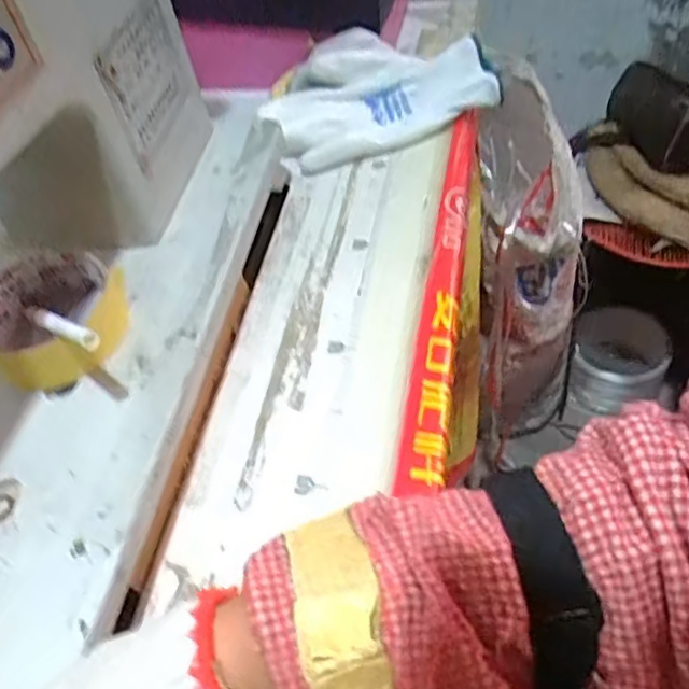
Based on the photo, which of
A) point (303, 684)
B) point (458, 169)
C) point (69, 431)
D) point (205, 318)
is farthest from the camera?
point (458, 169)

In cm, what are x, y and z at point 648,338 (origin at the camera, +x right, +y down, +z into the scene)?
(60.1, -1.2, 132.9)

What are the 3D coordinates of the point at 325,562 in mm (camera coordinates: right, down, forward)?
(-7, 77, 238)

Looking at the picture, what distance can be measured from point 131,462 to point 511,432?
1010 millimetres

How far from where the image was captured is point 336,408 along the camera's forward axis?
404 millimetres

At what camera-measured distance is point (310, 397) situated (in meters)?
0.410

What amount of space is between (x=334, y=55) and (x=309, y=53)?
4.8 cm

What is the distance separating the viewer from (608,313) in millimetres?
1284

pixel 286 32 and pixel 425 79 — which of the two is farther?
pixel 286 32

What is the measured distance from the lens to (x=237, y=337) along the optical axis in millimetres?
457

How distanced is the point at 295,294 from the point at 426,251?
100 millimetres

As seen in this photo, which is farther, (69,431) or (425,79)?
(425,79)

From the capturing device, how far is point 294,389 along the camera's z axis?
41.7 centimetres

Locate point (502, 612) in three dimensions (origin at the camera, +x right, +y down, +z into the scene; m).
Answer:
(0.053, 0.090, 0.225)

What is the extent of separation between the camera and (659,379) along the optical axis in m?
1.242

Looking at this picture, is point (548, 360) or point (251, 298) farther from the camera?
point (548, 360)

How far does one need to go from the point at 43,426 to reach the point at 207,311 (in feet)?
0.355

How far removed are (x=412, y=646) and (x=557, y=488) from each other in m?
0.078

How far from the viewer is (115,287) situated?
397 mm

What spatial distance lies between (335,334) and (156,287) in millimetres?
117

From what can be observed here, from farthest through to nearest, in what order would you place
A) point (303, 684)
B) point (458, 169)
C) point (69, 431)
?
point (458, 169), point (69, 431), point (303, 684)

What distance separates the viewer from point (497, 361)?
985 mm

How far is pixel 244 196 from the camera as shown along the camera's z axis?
0.464 metres
